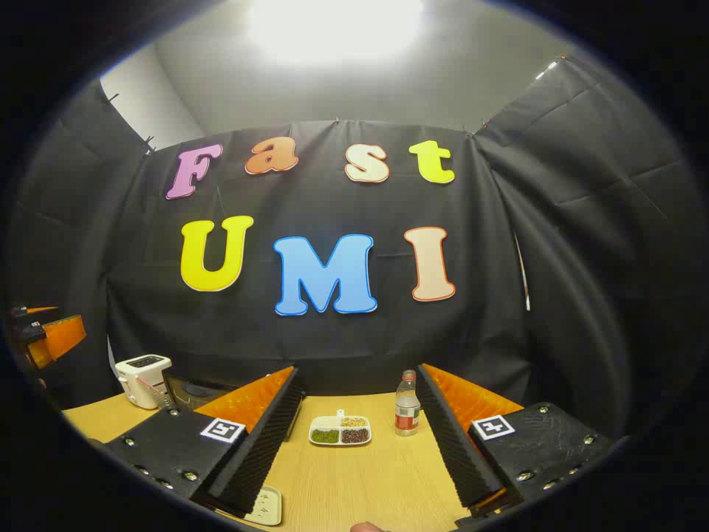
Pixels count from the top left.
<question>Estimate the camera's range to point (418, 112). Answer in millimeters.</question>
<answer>The camera is 1943 millimeters from point (418, 112).</answer>
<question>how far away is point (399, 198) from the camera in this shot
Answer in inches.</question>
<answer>Point (399, 198) sits about 33.2 inches away.</answer>
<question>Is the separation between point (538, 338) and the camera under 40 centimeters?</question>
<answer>no</answer>
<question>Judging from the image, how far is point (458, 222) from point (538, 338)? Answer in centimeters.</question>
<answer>approx 59.6 centimeters</answer>
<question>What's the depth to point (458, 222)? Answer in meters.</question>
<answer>0.834 meters from the camera.</answer>
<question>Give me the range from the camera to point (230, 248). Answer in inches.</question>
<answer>Close to 29.2 inches.</answer>
